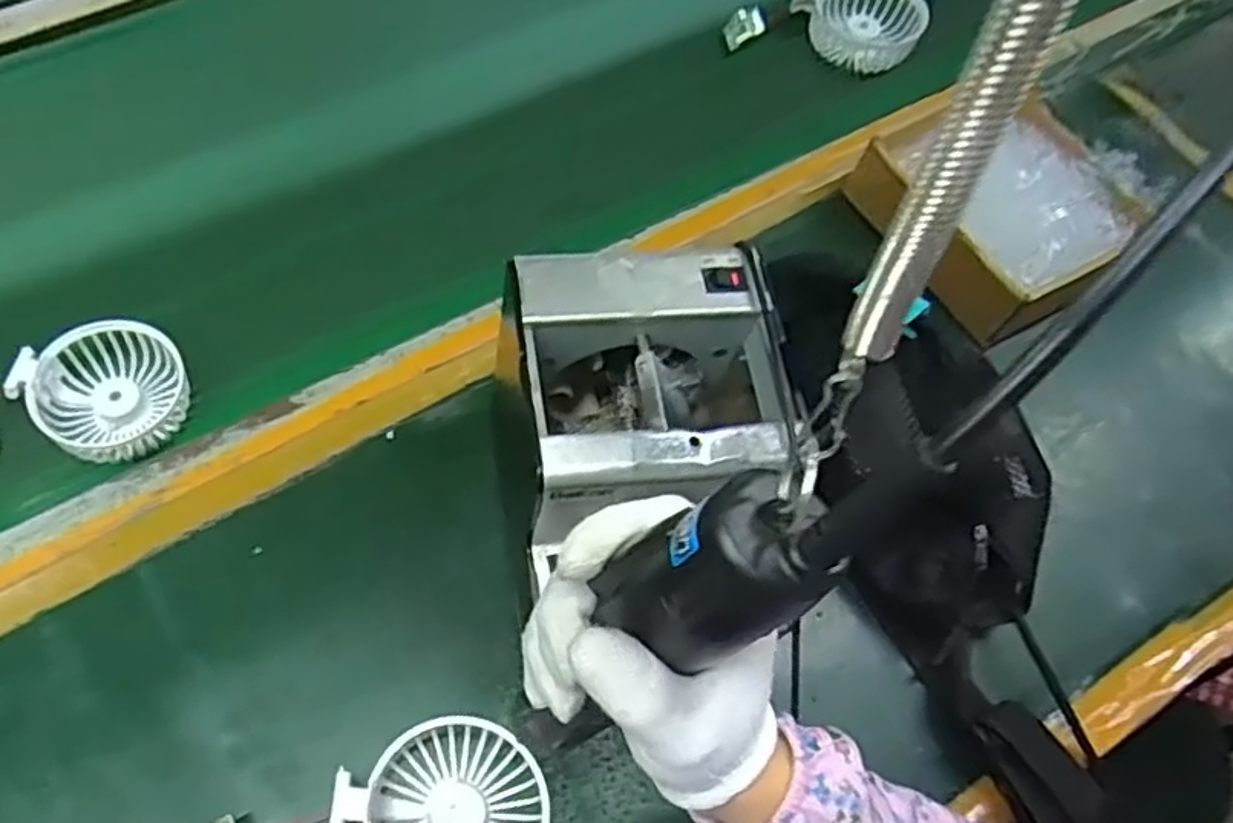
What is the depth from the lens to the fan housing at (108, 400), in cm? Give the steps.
Edges: (2, 393), (191, 393)
True span parallel to the image plane ≈ 11.5 cm
Span in pixels = 191 - 2 = 189 px
Focal length ≈ 860 px
Depth = focal length · true span / span in pixels = 860 · 11.5 / 189 = 52.3 cm
